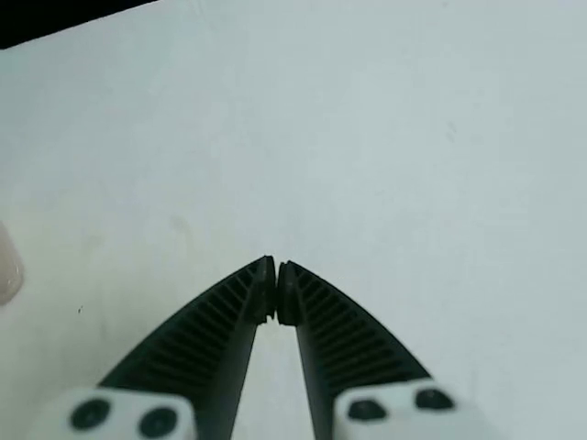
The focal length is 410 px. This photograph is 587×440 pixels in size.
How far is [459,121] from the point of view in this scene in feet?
1.008

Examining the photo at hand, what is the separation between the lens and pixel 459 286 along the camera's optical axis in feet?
0.849

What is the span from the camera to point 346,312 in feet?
0.355

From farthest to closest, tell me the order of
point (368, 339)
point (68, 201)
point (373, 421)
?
point (68, 201), point (368, 339), point (373, 421)

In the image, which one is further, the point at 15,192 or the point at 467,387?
the point at 15,192

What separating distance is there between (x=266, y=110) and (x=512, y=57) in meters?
0.199

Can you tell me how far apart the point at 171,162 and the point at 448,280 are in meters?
0.212

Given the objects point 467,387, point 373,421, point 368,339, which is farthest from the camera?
point 467,387

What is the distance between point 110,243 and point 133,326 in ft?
0.203

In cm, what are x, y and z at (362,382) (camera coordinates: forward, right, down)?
(8.3, 1.2, 3.3)

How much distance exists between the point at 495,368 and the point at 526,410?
0.084ft

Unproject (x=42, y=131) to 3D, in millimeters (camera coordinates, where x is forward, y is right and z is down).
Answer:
(327, -205, -70)

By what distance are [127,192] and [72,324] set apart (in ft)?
0.312

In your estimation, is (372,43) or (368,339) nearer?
(368,339)

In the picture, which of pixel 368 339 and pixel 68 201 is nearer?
pixel 368 339

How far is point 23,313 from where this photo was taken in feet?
0.884

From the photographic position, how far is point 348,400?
0.077 m

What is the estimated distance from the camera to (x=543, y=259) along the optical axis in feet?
0.860

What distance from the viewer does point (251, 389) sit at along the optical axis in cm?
24.3

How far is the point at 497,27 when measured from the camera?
0.342 metres

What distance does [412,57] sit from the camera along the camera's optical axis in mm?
334

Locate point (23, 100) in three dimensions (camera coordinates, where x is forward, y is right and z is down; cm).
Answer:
(34.1, -23.0, -9.9)

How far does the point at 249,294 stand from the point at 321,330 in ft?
0.083
